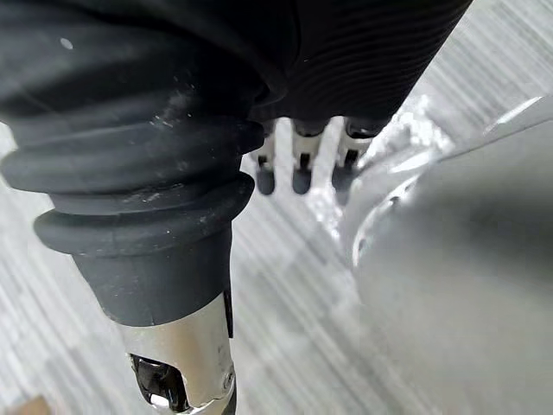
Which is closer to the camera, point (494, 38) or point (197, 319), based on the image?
point (197, 319)

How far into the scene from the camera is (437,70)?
0.534 m

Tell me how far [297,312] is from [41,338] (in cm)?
71.9

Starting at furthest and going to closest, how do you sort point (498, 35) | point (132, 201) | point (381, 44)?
1. point (498, 35)
2. point (381, 44)
3. point (132, 201)

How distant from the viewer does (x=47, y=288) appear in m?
0.695

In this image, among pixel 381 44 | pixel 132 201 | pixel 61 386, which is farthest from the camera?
pixel 61 386

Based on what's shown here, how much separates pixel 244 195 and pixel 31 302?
94.3 centimetres

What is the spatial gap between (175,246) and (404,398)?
64.1 centimetres

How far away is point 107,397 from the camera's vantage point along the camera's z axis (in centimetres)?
67.2

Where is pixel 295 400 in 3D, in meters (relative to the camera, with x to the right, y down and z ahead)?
(0.054, 0.392, 0.564)

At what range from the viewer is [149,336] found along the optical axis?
64mm

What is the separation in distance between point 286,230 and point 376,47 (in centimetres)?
48.7

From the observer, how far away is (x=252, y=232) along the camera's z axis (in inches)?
22.37

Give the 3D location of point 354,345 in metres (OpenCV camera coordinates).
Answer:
(0.172, 0.258, 0.533)

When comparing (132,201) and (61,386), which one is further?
(61,386)

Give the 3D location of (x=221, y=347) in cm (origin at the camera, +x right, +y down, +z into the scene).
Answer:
(-1.5, 3.9, 7.9)

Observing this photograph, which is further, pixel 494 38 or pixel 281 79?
pixel 494 38

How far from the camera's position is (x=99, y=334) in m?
0.665

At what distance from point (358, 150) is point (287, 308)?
1.563 feet

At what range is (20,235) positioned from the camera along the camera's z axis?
70.5 cm

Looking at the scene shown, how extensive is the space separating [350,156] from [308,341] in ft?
1.649

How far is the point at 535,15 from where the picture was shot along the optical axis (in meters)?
0.502

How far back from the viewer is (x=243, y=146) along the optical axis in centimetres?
6.3
